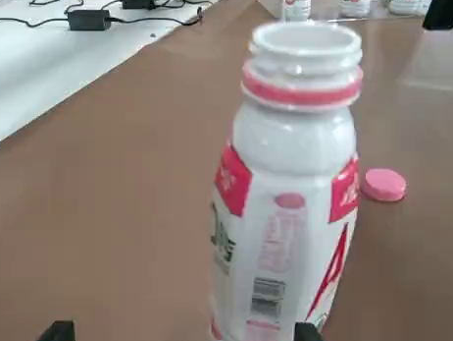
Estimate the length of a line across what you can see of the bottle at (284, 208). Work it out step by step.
True span: about 6.1 cm
Opposite edges: (212, 206), (357, 211)
Apparent span = sqrt((357 - 212)^2 + (211 - 206)^2) = 145 px
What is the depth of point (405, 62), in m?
0.64
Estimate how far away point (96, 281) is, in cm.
29.3
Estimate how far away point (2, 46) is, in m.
0.74
